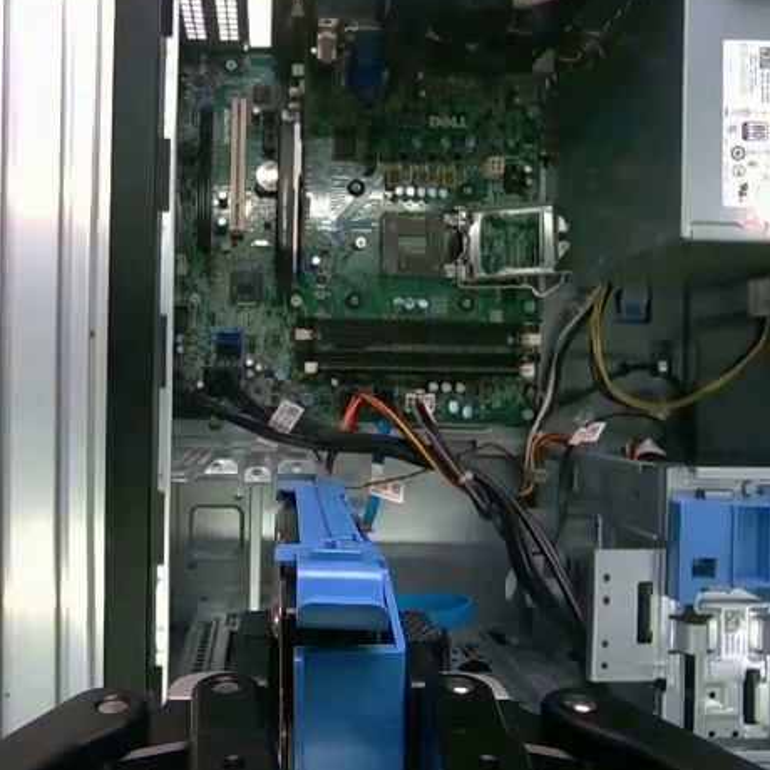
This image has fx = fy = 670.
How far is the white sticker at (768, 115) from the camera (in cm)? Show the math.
Real span: about 7.4 cm
Opposite edges: (768, 42), (768, 201)
Span in pixels = 201 - 42 = 159 px
Distance = focal length * real span / span in pixels = 670 * 7.4 / 159 = 31.2 cm
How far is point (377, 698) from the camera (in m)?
0.124
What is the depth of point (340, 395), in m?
0.435
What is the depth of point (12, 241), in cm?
45.3
